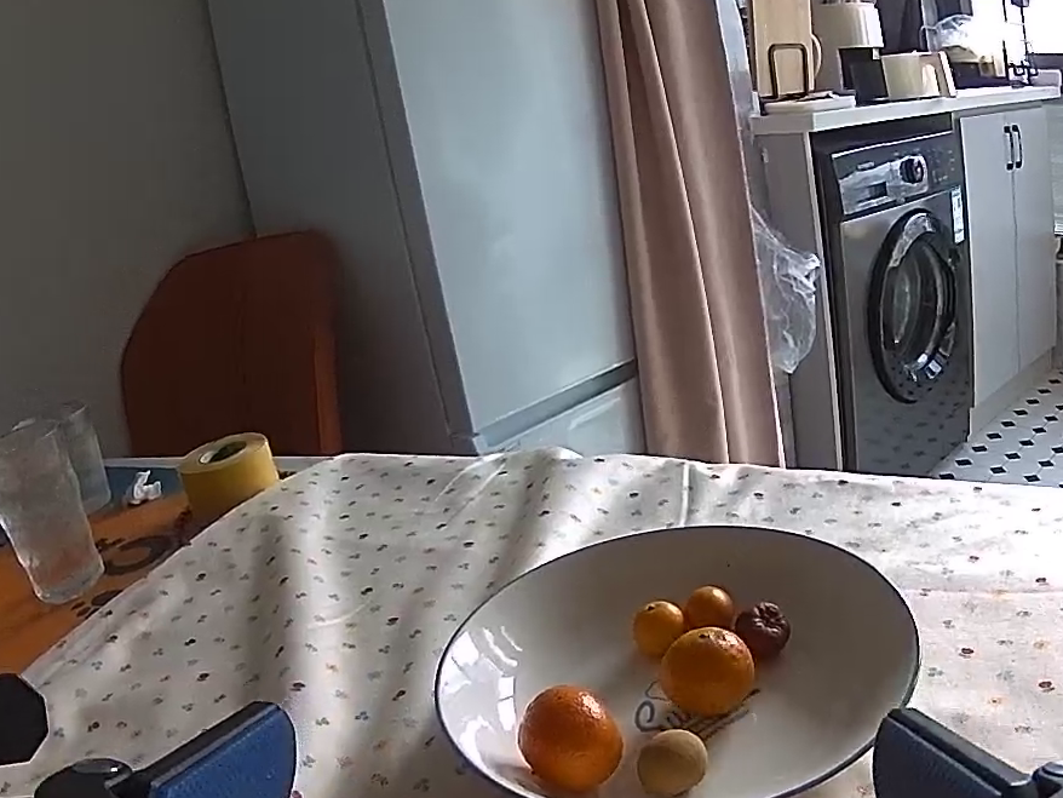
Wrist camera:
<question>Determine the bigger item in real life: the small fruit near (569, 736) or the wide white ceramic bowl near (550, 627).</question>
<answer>wide white ceramic bowl</answer>
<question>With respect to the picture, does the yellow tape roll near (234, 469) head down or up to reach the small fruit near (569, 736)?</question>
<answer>down</answer>
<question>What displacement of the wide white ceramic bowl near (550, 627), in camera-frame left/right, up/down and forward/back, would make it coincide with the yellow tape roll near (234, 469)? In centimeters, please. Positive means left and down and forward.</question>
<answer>(25.8, -8.5, 23.9)</answer>
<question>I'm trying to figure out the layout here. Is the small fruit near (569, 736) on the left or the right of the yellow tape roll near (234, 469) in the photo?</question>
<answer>right</answer>
